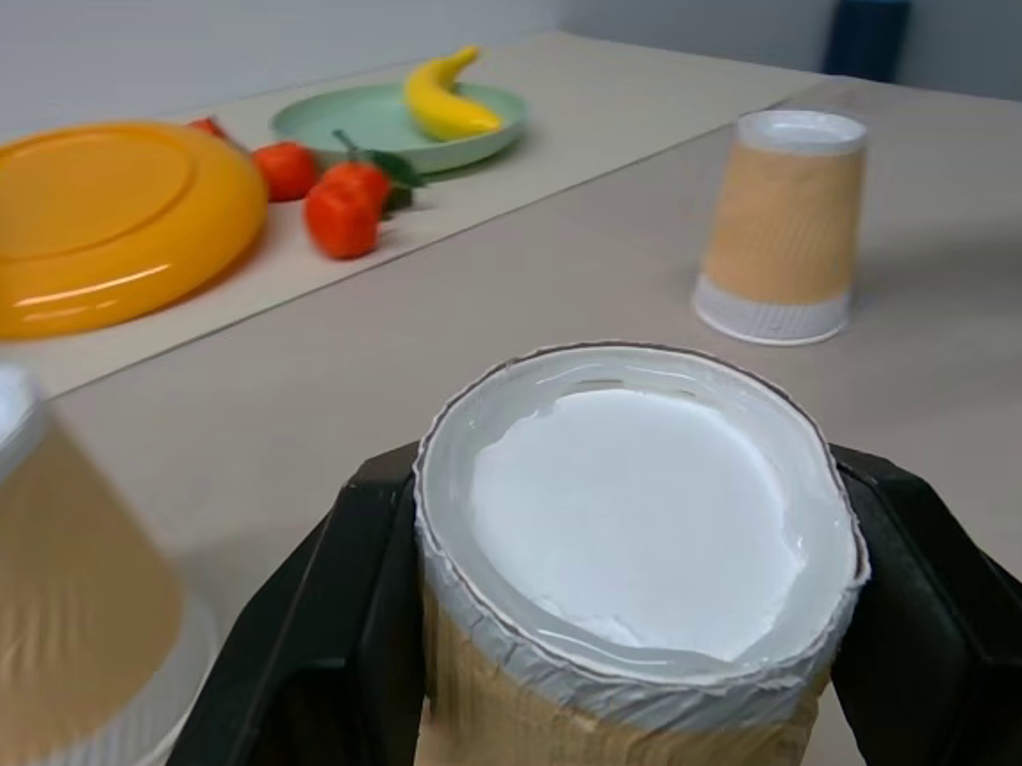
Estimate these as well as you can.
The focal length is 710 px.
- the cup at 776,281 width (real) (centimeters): 5.8
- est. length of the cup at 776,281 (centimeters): 9.9
